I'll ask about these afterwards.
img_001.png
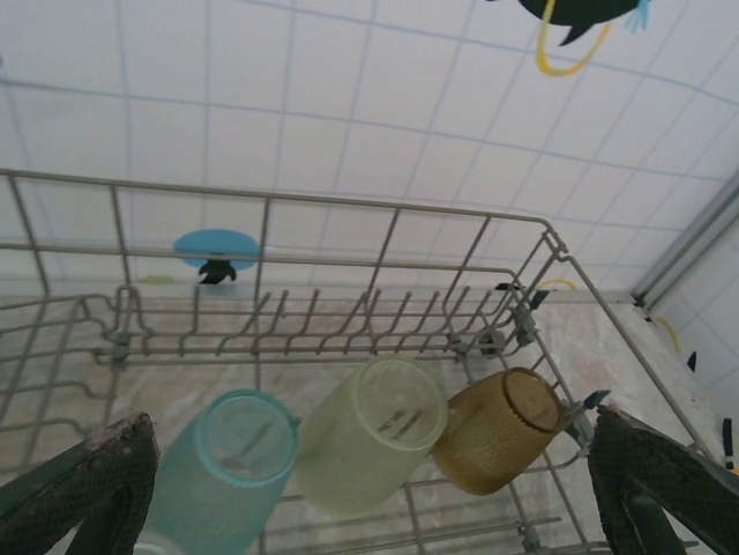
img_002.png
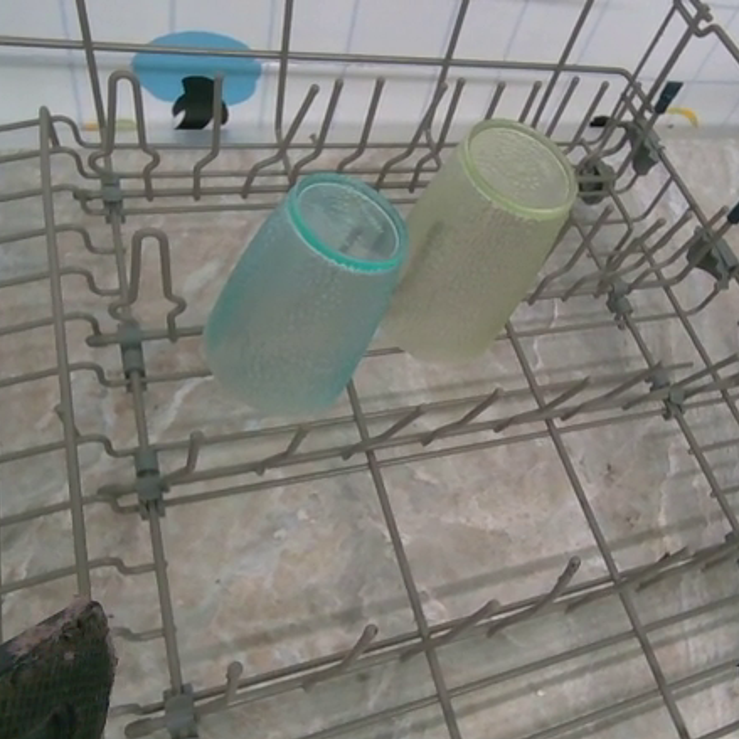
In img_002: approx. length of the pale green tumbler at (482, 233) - 5.0 inches
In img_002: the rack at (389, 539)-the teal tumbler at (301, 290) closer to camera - the teal tumbler
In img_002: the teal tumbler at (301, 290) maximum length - 4.5 inches
